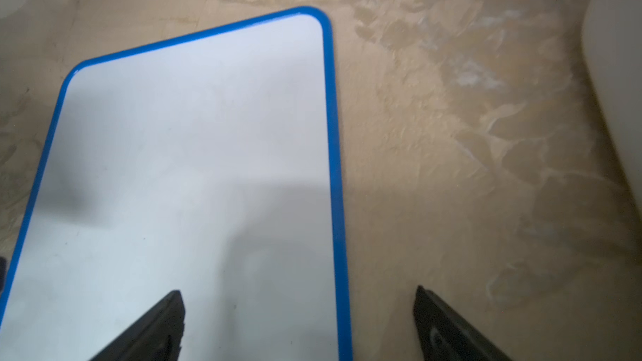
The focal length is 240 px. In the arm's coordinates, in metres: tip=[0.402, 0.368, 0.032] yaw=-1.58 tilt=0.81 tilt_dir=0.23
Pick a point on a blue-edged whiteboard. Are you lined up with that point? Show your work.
Blue-edged whiteboard: pixel (186, 194)
Where the gripper would land if lowered vertically: (311, 300)
Error right in the image: about -0.075 m
Error up in the image: about 0.051 m
Image right, in the arm's axes = (cos(yaw), sin(yaw)) = (cos(-1.58), sin(-1.58)) = (-0.009, -1.000)
Image up, in the arm's axes = (-sin(yaw), cos(yaw)) = (1.000, -0.009)
Move = error right * image right + error up * image up = -0.075 * (-0.009, -1.000) + 0.051 * (1.000, -0.009) = (0.052, 0.075) m
Goal = tip + move = (0.402, 0.368) + (0.052, 0.075) = (0.454, 0.443) m
Length of the move = sqrt(0.052^2 + 0.075^2) = 0.091 m
Lined up (within 0.02 m)? 0.091 >= 0.02, so no
